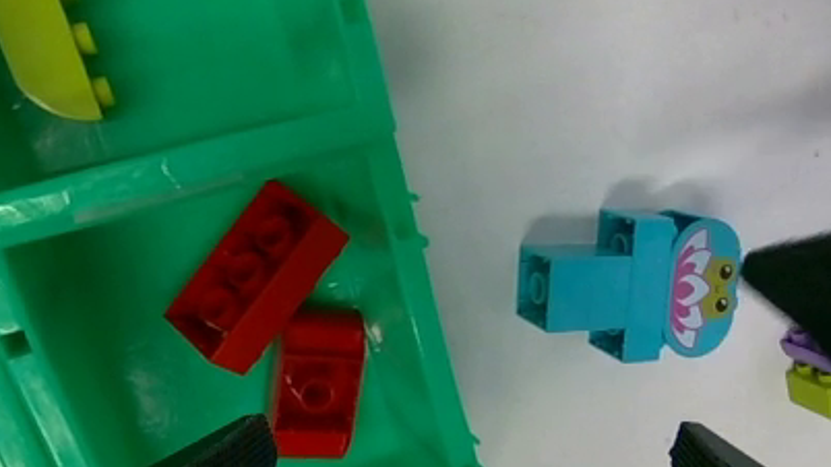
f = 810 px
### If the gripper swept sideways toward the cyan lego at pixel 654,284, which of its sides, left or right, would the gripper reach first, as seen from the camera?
left

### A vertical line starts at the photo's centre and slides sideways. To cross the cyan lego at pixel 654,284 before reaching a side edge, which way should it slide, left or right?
right

